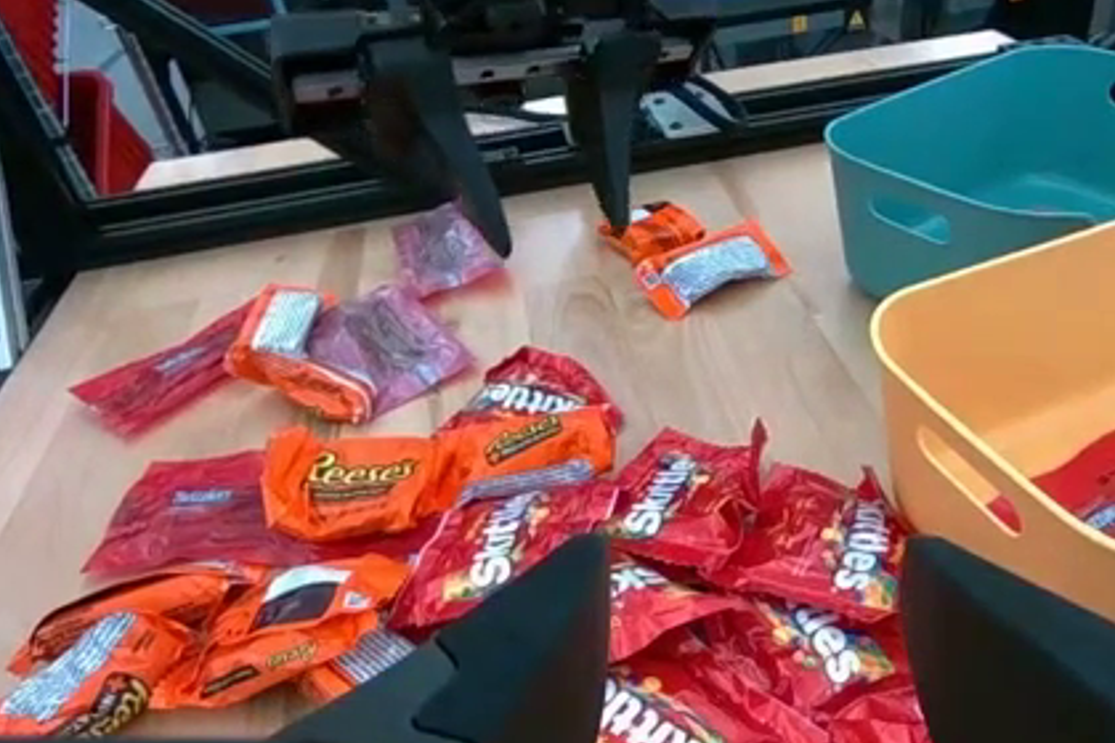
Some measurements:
To grasp the orange candy packet seen at (341, 484), what opening width is needed? A rough figure will do. Tell me briefly.
=> Something like 6 centimeters.
For my depth test, please say which of the blue bin seen at (1007, 155) and the orange candy packet seen at (341, 484) is the farther object. Tell me briefly.
=> The blue bin is further.
What is the depth value of the pink packet seen at (447, 258)? A rough figure will do. Tell me briefly.
=> 52 centimeters, roughly.
